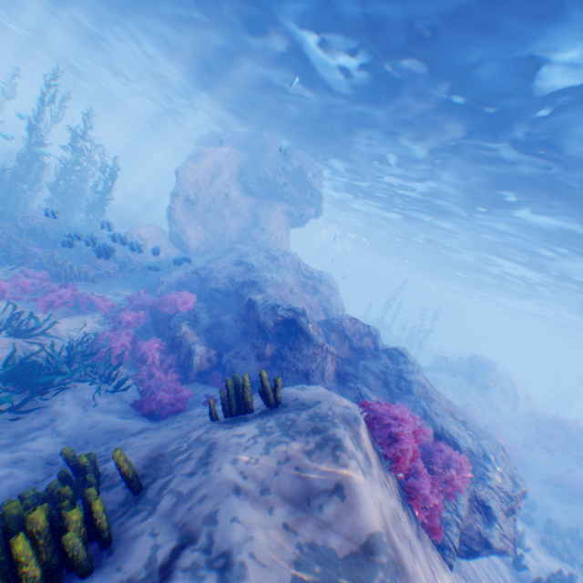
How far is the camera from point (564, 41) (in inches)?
278

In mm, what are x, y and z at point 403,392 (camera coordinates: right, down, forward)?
(3245, 2927, 8477)

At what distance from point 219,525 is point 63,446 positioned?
4.92 metres

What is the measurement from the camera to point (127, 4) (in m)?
13.8

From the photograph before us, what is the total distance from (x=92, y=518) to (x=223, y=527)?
134cm

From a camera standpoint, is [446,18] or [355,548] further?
[446,18]

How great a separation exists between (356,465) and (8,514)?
11.4ft

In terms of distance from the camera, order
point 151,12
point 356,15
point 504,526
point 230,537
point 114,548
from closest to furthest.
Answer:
point 230,537 < point 114,548 < point 504,526 < point 356,15 < point 151,12

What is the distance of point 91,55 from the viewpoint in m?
22.4

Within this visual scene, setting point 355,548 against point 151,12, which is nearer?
point 355,548

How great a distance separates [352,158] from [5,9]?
27878mm

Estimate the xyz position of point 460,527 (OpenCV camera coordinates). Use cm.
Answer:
(346, 483, 596)

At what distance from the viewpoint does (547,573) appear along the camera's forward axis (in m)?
9.15

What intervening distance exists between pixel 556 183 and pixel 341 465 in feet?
49.5

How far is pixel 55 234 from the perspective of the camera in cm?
1478

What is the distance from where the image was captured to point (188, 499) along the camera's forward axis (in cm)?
324

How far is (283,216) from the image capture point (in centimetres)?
2262

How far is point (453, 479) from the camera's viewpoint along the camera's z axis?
6.04m

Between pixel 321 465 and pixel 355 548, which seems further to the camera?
pixel 321 465

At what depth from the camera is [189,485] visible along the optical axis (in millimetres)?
3412

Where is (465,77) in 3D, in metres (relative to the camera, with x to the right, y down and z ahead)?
(5.54, -6.82, 9.30)

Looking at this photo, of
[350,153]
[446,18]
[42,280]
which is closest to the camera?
[446,18]

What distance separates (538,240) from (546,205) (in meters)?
4.96
